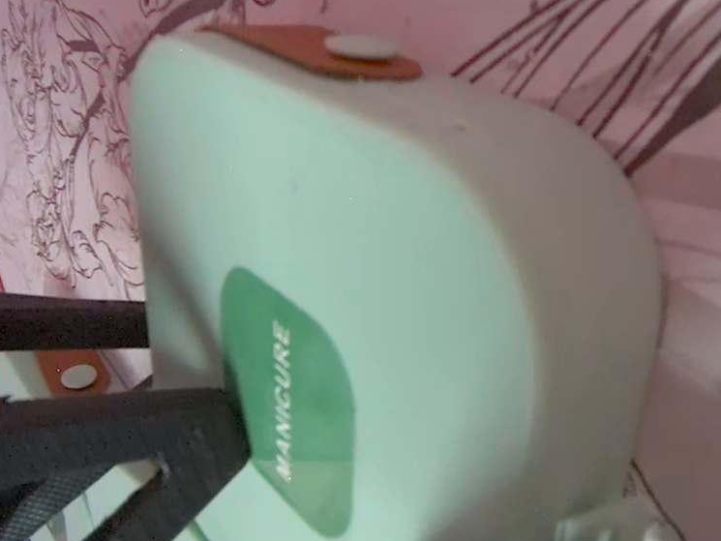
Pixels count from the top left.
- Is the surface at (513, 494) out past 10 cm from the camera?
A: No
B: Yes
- A
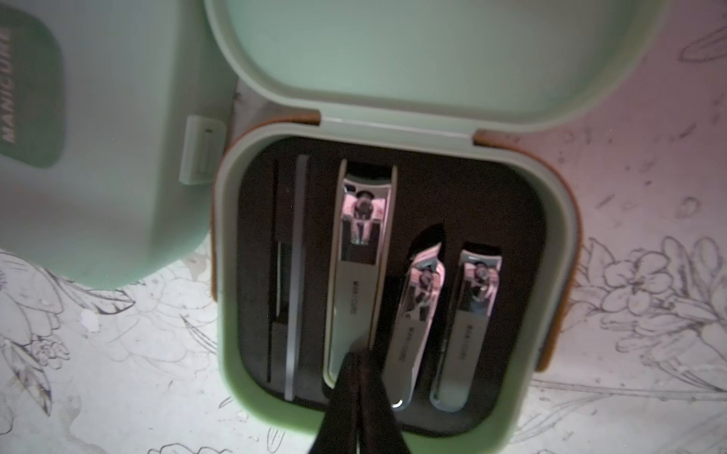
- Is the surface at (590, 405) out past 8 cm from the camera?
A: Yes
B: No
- A
